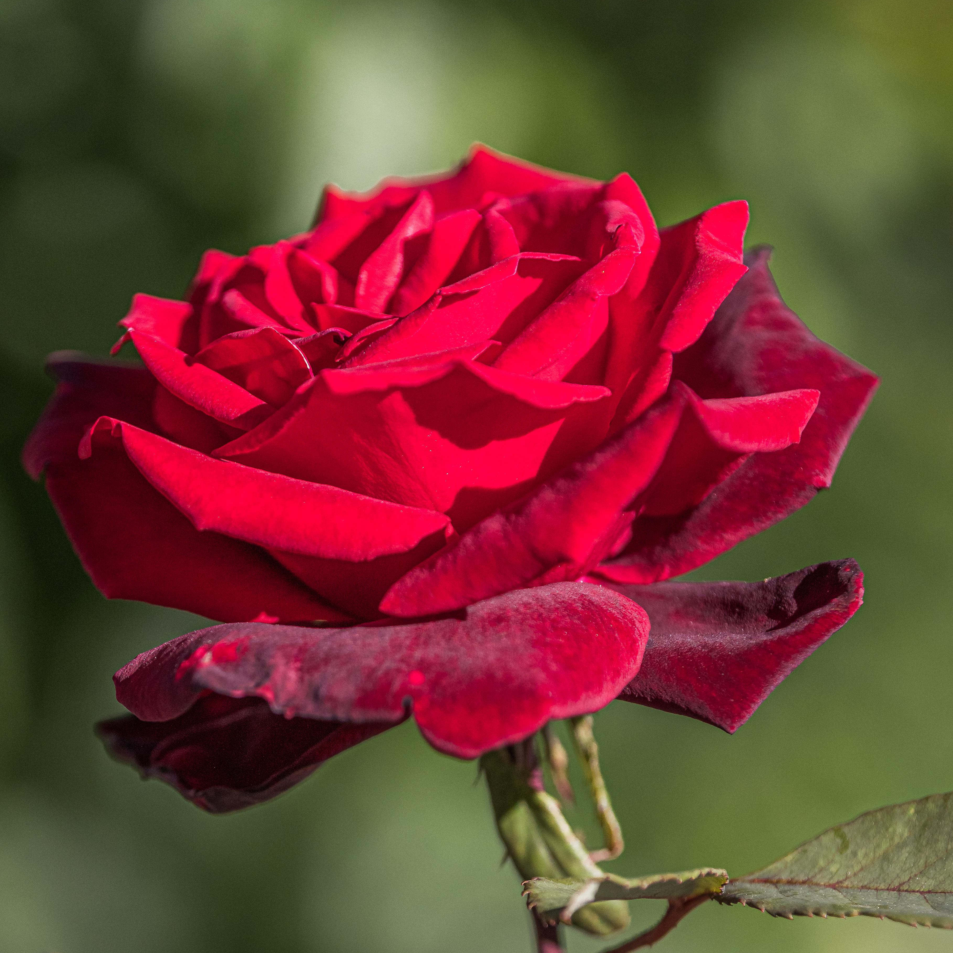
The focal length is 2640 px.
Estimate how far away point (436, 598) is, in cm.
31.0
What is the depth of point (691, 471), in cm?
32.6
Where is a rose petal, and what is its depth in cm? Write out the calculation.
Pixel: (413, 669)
Edge pixels: (115, 685), (639, 657)
Span in pixels = √((639 − 115)² + (685 − 657)²) = 525 px
True span ≈ 5.9 cm
Depth = focal length × true span / span in pixels = 2640 × 5.9 / 525 = 29.7 cm
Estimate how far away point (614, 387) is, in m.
0.329
